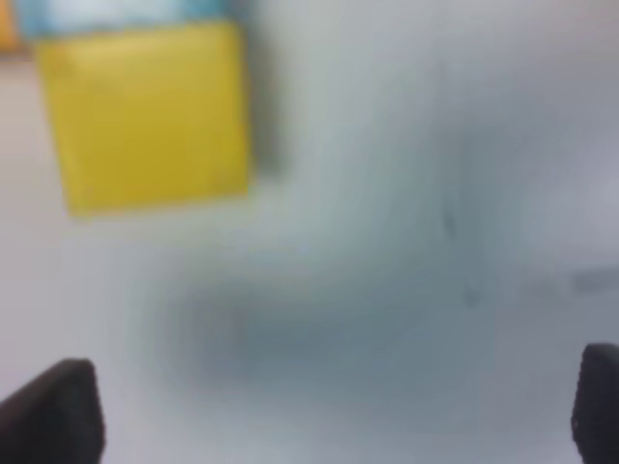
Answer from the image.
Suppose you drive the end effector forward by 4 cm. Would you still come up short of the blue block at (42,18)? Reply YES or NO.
NO

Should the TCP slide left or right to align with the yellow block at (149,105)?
left

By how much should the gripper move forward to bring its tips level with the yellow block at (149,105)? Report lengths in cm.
2.7

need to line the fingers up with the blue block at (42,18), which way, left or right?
left

